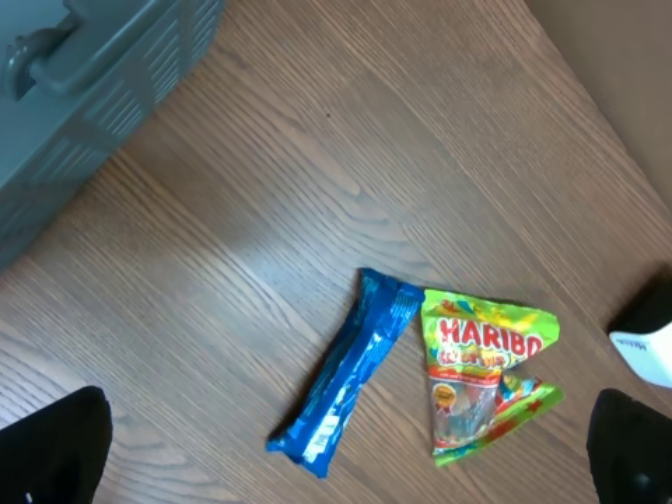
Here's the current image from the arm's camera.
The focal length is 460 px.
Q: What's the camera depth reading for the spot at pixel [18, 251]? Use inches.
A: 13.3 inches
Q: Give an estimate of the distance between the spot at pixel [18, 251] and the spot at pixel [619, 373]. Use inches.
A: 24.0 inches
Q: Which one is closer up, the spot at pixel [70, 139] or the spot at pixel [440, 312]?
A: the spot at pixel [70, 139]
